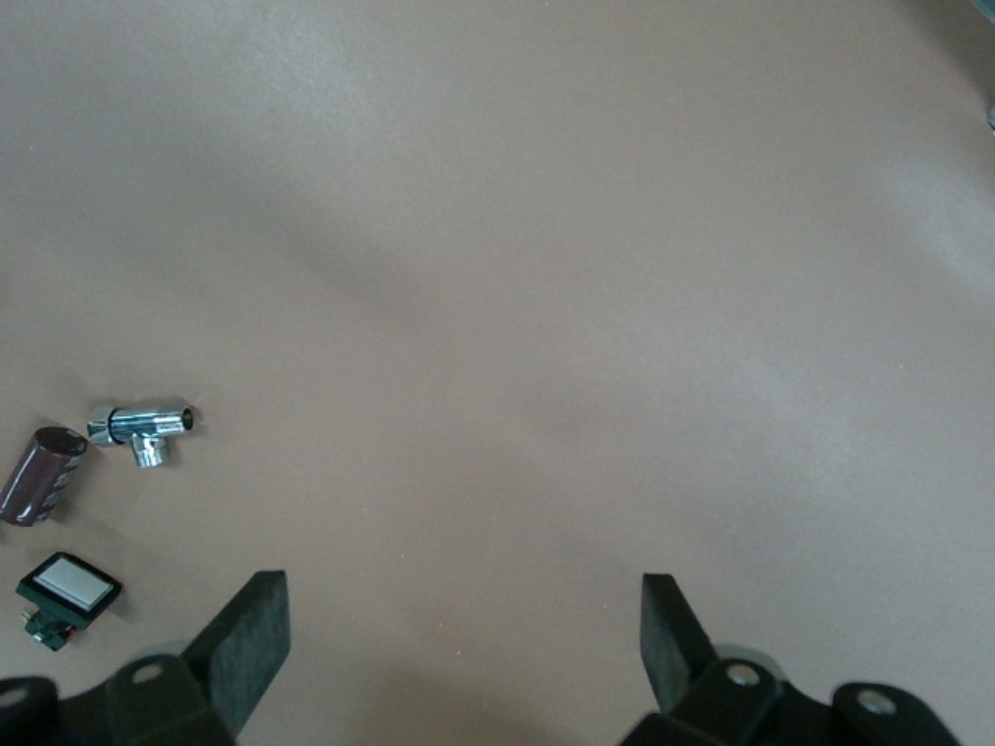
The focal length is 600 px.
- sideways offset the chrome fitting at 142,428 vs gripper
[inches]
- Left by 8.5 inches.
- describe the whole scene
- The view looks onto a mostly empty, slightly glossy beige-grey surface with soft light reflections. At the left are a chrome T-shaped fitting, a dark brown cylinder with pale markings, and a black switch-like part with a pale rectangular face. Black gripper fingers are open at the bottom, and bits of something bluish are cut off at the top right edge.
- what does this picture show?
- A few small parts lie at the left of a plain beige-grey surface, with two black gripper fingers reaching in from the bottom.
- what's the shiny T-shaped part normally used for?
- connecting or controlling water pipes
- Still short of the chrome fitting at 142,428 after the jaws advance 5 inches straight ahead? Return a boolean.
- True
